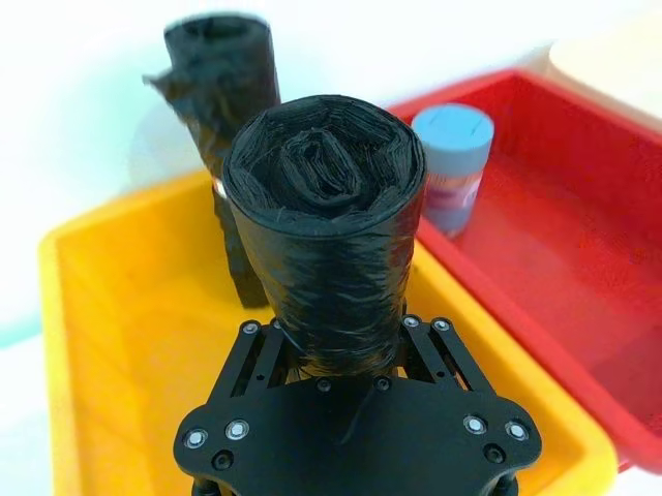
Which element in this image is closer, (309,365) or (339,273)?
(339,273)

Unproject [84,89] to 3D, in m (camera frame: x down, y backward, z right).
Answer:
(-0.078, -0.197, -0.120)

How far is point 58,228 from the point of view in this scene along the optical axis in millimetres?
240

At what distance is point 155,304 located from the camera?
0.28 metres

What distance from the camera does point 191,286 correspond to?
0.952 feet

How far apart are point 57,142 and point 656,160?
350 mm

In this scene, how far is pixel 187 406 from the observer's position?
0.769ft

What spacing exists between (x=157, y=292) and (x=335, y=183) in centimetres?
22.6

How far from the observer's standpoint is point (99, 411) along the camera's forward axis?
0.19 m

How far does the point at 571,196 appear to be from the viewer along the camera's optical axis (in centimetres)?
31.7

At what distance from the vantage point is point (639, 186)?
269mm

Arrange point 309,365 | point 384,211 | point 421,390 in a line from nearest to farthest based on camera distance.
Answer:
point 384,211
point 421,390
point 309,365

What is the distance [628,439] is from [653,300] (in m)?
0.16

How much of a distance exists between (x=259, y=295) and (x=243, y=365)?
127 mm

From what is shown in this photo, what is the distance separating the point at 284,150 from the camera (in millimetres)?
105

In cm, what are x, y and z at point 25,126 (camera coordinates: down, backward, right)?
(-6.0, -19.6, -14.8)

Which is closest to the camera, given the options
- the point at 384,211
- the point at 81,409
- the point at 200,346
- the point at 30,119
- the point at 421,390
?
the point at 384,211

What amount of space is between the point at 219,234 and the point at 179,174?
0.05 meters

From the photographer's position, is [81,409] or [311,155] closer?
[311,155]

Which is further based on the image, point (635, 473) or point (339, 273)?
point (635, 473)

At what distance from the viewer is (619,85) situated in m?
0.31

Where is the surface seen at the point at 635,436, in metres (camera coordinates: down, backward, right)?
(0.064, -0.139, 0.105)

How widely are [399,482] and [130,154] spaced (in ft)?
0.72
